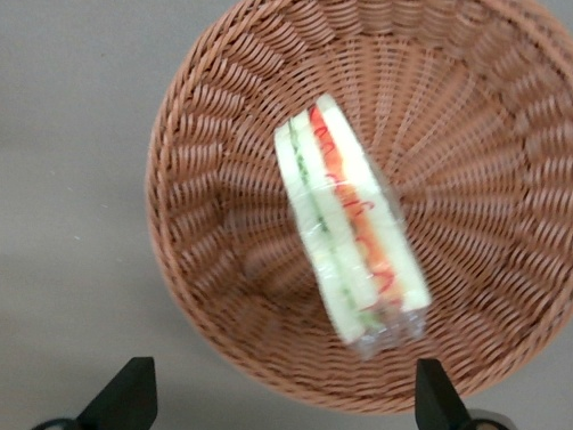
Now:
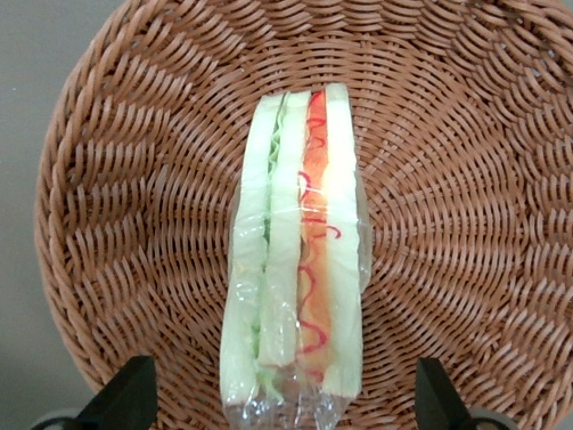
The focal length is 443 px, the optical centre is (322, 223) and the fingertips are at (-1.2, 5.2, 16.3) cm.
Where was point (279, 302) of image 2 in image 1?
[353, 267]
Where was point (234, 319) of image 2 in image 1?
[328, 291]
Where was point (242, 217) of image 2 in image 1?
[303, 223]
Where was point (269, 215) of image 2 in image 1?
[320, 213]
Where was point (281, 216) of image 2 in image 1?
[328, 210]
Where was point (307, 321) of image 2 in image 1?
[376, 271]
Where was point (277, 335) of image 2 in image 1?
[361, 288]
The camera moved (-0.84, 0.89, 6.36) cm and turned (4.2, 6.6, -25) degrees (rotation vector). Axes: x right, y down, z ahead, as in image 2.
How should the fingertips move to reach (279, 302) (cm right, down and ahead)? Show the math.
Same point in image 1: (353, 267)
Lens distortion: small
With the camera's turn undone = (353, 267) rotated by (-4.2, -6.6, 25) degrees = (275, 297)
Shift in y = 297 − 302 = -5 px, too small to triangulate
Estimated depth ≈ 15.3 cm
Right of the camera = (x − centre x) × depth ÷ focal length = (279 − 322) × 15.3 ÷ 443 = -1.5 cm
Down from the camera = (y − centre y) × depth ÷ focal length = (302 − 223) × 15.3 ÷ 443 = 2.7 cm
Offset = (right, down, depth) − fingertips = (-1.5, 2.7, 15.3) − (-1.2, 5.2, 16.3) = (-0.3, -2.5, -1.0) cm
Between the fingers? no
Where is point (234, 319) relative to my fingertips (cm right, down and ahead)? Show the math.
Same point in image 1: (328, 291)
Lens distortion: small
With the camera's turn undone = (328, 291) rotated by (-4.2, -6.6, 25) degrees = (241, 309)
Shift in y = 309 − 319 = -10 px
Pixels from centre = 309 − 223 = 86 px
Depth = (focal length × move down − pixels from centre × move ahead) ÷ shift = (443 × 0.89 − 86 × 6.36) ÷ (-10) = (394.27 − 546.96) ÷ (-10) = -152.69 ÷ (-10) = 15.3 cm
Right of the camera = (x − centre x) × depth ÷ focal length = (234 − 322) × 15.3 ÷ 443 = -3.0 cm
Down from the camera = (y − centre y) × depth ÷ focal length = (319 − 223) × 15.3 ÷ 443 = 3.3 cm
Offset = (right, down, depth) − fingertips = (-3.0, 3.3, 15.3) − (-1.2, 5.2, 16.3) = (-1.8, -1.9, -1.0) cm
Between the fingers? no
